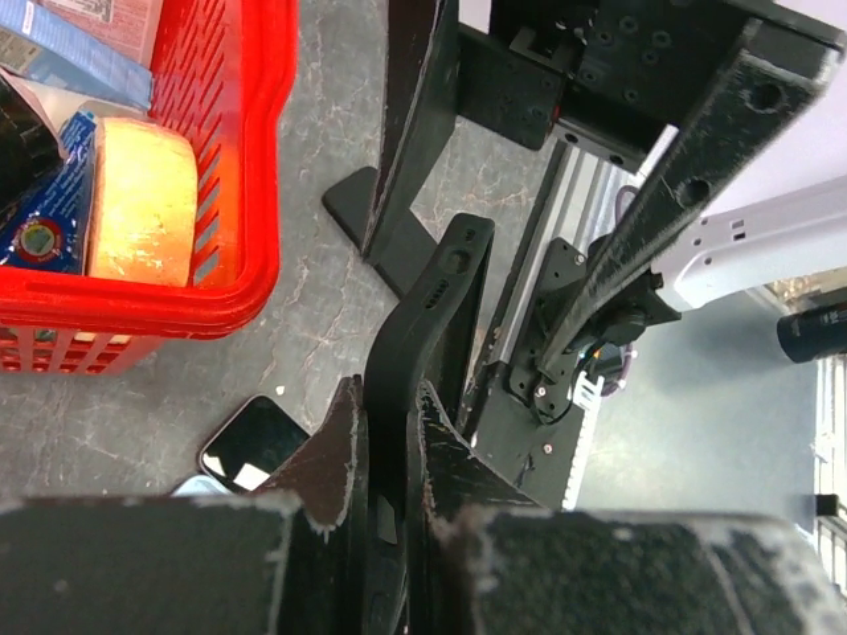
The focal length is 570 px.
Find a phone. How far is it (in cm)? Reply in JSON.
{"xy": [254, 442], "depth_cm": 41.5}
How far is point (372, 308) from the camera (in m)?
0.504
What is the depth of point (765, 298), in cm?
82.0
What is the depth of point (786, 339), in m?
0.791
